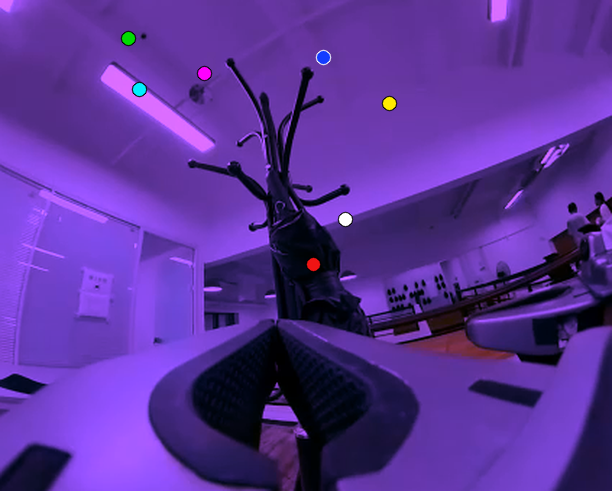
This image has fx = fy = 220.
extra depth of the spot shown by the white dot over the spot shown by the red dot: 2.35 metres.
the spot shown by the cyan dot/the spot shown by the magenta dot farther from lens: The spot shown by the magenta dot.
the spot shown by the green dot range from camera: 1.23 metres.
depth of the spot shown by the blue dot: 2.15 metres.
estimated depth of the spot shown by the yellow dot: 2.86 metres.
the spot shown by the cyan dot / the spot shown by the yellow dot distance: 3.28 metres.
